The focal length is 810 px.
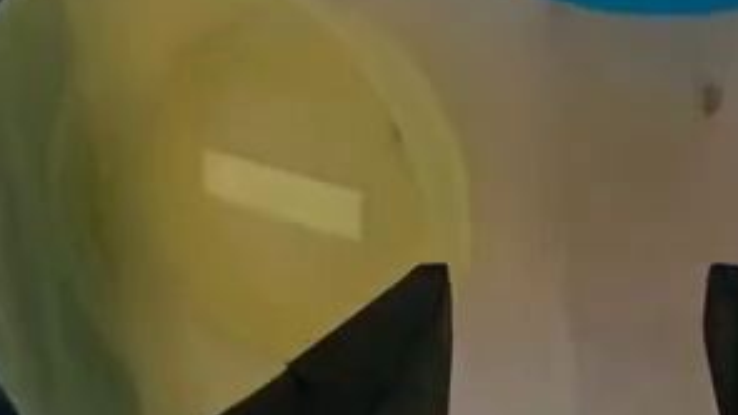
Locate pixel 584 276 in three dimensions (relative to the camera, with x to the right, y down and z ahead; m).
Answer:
(0.047, 0.015, 0.173)

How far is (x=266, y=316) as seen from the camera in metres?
0.211

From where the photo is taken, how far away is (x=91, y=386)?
0.204m

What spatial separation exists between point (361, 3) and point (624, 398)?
10.6 cm

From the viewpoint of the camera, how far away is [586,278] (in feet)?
0.567

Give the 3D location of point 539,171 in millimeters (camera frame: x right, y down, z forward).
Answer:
(37, -8, 172)

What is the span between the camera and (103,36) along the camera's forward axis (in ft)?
0.637

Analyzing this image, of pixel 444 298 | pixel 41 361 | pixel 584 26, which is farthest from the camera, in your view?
pixel 41 361

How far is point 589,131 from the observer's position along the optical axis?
16.5cm

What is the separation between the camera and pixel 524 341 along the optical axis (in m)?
0.183

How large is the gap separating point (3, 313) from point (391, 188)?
0.091 metres

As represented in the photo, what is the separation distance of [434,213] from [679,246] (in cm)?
5.5

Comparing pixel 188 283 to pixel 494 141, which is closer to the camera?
pixel 494 141

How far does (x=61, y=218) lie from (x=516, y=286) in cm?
10.8

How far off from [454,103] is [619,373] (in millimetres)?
70

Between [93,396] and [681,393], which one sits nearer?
[681,393]

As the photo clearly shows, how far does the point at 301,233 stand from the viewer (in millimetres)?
201

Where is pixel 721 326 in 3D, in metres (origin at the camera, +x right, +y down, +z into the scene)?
(0.044, 0.015, 0.096)

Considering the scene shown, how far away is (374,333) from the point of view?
84 millimetres

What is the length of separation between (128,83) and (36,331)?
6.0 cm

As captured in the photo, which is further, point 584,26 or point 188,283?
point 188,283

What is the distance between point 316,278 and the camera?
0.663 feet

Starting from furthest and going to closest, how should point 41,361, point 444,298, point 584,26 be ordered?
1. point 41,361
2. point 584,26
3. point 444,298
